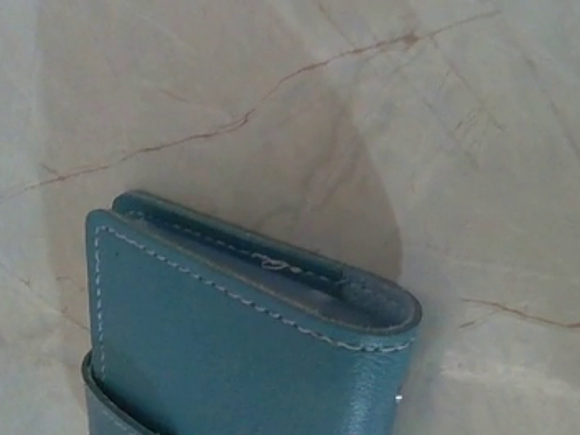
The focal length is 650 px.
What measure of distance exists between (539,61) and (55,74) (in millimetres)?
106

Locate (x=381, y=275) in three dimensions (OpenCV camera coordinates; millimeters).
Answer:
(17, 11, 119)

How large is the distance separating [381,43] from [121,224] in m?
0.059

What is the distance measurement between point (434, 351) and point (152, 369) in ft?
0.187

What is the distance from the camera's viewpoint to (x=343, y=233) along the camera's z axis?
12.1cm

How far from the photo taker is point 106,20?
0.455ft

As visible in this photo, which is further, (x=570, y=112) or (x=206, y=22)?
(x=206, y=22)

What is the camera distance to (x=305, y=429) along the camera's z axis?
0.361ft

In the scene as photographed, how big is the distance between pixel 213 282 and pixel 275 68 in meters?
0.040

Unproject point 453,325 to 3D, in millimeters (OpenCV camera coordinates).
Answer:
(29, 19, 113)

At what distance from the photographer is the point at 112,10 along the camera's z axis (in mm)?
137

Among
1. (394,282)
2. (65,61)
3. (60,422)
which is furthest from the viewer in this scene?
(60,422)

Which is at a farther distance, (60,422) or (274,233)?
(60,422)

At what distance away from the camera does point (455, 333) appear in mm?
114

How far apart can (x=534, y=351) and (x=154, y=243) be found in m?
0.071

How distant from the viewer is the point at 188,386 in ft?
0.411

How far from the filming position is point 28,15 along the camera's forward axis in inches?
5.95

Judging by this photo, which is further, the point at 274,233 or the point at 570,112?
the point at 274,233

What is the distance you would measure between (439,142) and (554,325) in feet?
0.116

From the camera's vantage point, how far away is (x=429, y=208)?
11.0cm

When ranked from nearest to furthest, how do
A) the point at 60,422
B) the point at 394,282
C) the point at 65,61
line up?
the point at 394,282
the point at 65,61
the point at 60,422

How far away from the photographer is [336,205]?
12.0cm

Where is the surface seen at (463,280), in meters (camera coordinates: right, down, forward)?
(0.030, 0.011, 0.110)
